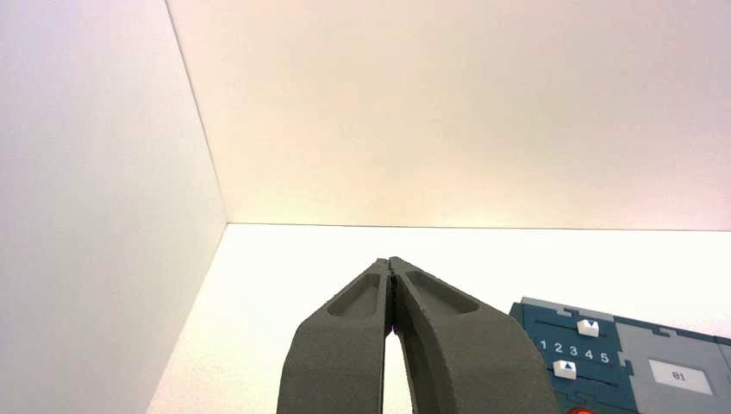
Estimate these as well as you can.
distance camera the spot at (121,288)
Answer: About 391mm.
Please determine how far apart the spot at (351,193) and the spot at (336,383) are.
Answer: Looks like 567mm.
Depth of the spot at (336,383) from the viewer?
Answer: 69mm from the camera.
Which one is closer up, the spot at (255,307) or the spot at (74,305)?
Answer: Should be the spot at (74,305).
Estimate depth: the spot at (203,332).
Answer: I'd say 510mm.
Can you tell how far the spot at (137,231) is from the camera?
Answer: 418mm from the camera.
